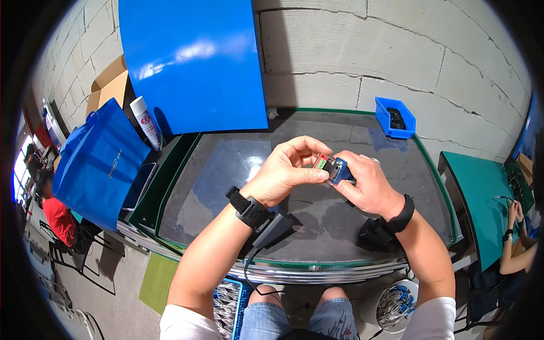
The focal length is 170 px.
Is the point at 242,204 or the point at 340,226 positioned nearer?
the point at 242,204

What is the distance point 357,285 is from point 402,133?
3.053 feet

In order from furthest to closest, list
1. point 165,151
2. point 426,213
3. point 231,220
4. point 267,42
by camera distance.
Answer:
point 165,151 → point 267,42 → point 426,213 → point 231,220

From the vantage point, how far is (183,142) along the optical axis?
50.6cm

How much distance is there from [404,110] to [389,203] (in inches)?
16.50

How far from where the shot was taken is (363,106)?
51.8cm

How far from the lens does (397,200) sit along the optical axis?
21.7 centimetres

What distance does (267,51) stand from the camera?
420 millimetres

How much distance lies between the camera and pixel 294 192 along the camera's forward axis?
336 millimetres

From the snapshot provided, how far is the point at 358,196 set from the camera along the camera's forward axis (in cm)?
23.2

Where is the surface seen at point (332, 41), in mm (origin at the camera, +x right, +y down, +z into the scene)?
(145, -368, 374)

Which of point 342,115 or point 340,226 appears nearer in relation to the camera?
point 340,226

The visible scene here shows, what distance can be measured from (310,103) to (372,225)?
0.43 meters

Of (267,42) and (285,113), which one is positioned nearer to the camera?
(267,42)

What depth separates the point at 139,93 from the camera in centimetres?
41.4

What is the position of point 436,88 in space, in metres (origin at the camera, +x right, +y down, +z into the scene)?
(0.566, -0.304, 0.387)

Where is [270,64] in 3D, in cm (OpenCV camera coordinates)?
(-3.2, -32.5, 45.4)

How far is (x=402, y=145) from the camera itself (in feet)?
1.38

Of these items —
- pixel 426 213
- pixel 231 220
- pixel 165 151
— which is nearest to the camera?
pixel 231 220

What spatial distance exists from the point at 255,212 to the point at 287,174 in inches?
2.68

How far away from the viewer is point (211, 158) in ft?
1.43

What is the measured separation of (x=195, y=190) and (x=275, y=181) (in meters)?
0.24

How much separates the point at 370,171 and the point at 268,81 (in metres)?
0.43
